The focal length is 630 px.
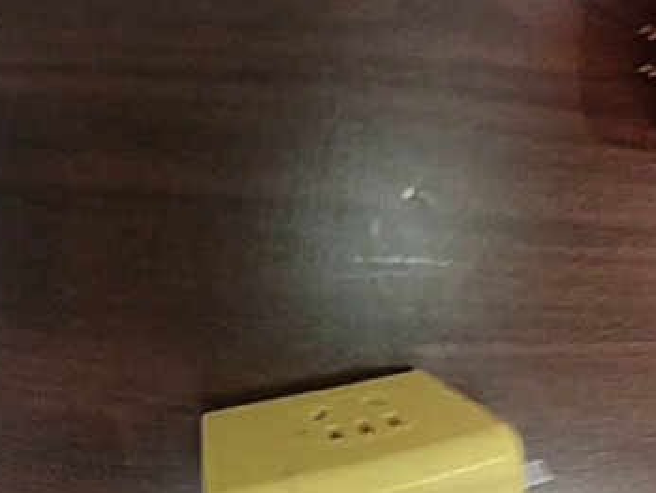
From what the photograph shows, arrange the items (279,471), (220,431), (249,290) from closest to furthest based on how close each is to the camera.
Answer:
(279,471) → (220,431) → (249,290)

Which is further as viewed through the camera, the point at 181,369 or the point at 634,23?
the point at 634,23

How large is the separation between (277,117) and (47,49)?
63 mm

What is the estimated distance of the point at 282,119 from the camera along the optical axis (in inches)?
6.28

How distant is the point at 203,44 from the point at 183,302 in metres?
0.065

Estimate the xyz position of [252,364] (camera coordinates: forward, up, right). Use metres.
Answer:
(0.160, -0.030, -0.020)

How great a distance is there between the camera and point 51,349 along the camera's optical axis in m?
0.150

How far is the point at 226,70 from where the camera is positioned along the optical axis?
0.156m

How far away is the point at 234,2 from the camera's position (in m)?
0.156

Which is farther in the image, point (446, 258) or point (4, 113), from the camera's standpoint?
point (446, 258)

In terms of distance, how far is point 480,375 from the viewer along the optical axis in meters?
0.173

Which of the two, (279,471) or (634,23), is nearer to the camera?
(279,471)

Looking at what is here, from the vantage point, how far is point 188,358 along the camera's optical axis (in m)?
0.157

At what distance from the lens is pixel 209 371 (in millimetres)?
158

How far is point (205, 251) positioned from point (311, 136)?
4.0cm

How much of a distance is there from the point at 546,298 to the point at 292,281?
0.074 meters

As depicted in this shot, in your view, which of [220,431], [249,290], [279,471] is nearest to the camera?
[279,471]

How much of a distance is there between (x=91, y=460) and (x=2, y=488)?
0.028 metres

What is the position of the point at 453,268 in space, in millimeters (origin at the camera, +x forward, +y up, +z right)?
(170, -6, 34)

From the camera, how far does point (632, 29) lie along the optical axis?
0.179m

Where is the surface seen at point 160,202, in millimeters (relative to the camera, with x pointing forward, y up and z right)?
(154, 11, -42)

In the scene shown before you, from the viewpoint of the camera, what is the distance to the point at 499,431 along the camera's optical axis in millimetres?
114

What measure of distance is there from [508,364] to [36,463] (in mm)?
134
